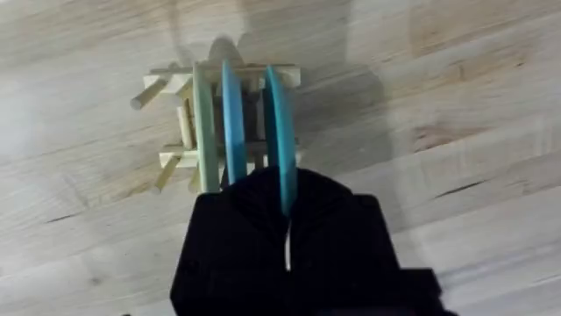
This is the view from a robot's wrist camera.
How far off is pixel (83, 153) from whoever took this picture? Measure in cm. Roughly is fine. Depth: 29 cm.
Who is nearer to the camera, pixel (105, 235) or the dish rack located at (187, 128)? It's the dish rack located at (187, 128).
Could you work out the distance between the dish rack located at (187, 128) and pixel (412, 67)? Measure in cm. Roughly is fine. Around 21 cm, point to point.
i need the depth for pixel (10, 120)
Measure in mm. 276 mm from the camera.
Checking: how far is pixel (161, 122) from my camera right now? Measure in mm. Estimated at 286 mm.
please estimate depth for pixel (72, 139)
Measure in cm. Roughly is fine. 29 cm or so.
